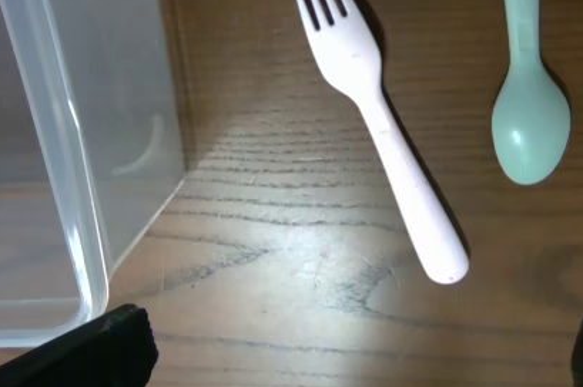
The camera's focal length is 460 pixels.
What lateral correction lines the TCP up with the container @ column 29, row 262 in centimetres? Number only. Positive means left. +17
Tell me the distance from the viewpoint to the fork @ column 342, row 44. In centimetres, please. Number only. 19
The container @ column 29, row 262: how far in front of the fingers, along the direction the hand points in centimetres? Number only. 13
